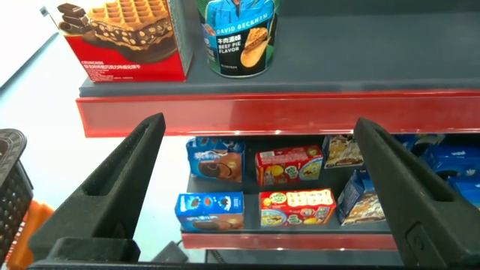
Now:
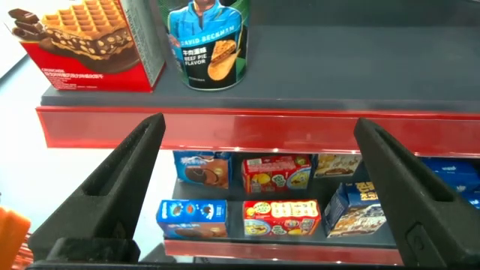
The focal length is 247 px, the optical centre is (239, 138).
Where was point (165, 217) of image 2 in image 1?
[184, 210]
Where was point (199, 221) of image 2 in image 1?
[217, 213]
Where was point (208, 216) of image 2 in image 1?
[225, 207]
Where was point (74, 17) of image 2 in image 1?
[119, 9]
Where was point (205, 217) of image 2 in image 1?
[223, 209]
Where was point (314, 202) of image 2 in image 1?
[328, 191]
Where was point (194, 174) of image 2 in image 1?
[208, 169]
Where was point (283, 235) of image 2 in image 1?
[298, 224]
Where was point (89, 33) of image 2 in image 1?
[132, 24]
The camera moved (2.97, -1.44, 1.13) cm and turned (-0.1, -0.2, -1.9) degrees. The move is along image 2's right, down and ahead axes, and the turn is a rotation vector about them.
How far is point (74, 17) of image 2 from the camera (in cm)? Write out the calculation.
Match in image 1: (119, 9)
Lens distortion: small
Corrected for the turn = (119, 9) rotated by (0.1, 0.2, 1.9) degrees = (124, 5)
Shift in x = 124 - 74 = 50 px
Pixels from centre = 124 - 239 = -115 px
Depth = (focal length * move right - pixels from centre * move ahead) / shift = (247 * 2.97 - (-115) * 1.13) / 50 = (733.59 - (-129.95)) / 50 = 863.54 / 50 = 17.3 cm
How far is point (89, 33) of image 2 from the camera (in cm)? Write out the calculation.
Match in image 1: (132, 24)
Lens distortion: small
Corrected for the turn = (132, 24) rotated by (0.1, 0.2, 1.9) degrees = (137, 20)
Shift in x = 137 - 89 = 48 px
Pixels from centre = 137 - 239 = -102 px
Depth = (focal length * move right - pixels from centre * move ahead) / shift = (247 * 2.97 - (-102) * 1.13) / 48 = (733.59 - (-115.26)) / 48 = 848.85 / 48 = 17.7 cm
